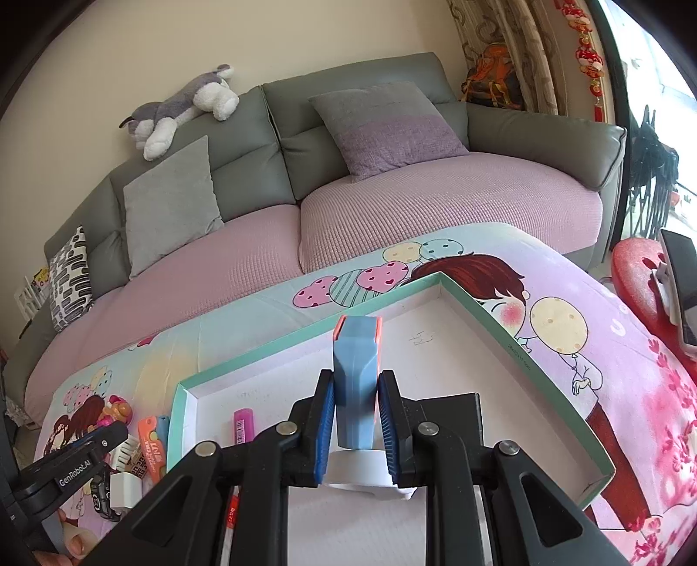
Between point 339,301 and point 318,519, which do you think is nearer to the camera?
point 318,519

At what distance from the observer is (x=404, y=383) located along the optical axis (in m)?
0.206

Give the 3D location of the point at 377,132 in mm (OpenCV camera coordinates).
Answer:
(73, -525, 678)

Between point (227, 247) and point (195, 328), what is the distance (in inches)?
11.77

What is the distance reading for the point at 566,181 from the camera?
474 millimetres

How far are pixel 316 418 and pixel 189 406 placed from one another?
224 millimetres

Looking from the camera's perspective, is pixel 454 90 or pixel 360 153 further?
pixel 454 90

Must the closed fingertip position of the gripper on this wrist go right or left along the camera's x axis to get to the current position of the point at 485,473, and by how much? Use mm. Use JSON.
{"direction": "right", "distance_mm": 37}

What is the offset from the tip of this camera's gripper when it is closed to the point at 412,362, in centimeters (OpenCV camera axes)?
(4.8, 1.0, 8.9)

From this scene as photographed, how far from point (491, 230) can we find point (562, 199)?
334 mm

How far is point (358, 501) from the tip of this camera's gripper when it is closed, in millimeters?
93

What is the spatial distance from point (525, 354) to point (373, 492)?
0.141m

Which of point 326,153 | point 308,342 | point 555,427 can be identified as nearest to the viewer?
point 555,427

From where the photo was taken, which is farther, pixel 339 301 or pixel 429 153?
pixel 429 153

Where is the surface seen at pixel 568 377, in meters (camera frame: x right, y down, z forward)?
(0.167, 0.054, 0.154)

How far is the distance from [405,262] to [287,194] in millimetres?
703

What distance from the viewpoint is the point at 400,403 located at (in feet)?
0.294

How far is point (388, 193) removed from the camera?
21.54 inches

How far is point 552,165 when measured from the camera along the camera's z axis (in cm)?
53.9

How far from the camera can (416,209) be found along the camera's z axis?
46.5cm

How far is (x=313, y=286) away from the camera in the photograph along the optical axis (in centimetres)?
34.8

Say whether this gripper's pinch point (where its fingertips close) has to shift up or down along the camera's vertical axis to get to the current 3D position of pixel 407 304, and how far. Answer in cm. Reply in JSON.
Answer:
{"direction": "up", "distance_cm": 4.0}

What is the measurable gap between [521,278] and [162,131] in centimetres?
119.3

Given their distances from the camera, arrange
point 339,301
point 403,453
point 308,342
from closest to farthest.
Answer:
point 403,453
point 308,342
point 339,301

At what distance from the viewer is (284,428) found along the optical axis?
0.252 feet

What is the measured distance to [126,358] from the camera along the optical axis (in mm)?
345

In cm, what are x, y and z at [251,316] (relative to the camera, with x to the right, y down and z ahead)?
(-13.5, 1.1, 33.7)
